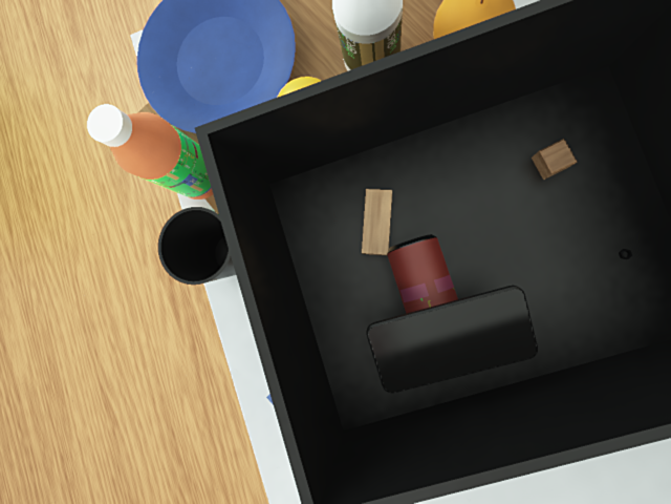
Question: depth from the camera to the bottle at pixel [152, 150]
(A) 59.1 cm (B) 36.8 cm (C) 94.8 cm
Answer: B

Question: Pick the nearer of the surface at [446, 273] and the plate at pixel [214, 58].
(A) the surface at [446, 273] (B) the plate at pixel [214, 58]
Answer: A

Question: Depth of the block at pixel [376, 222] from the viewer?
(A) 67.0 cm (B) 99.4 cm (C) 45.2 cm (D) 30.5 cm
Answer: C

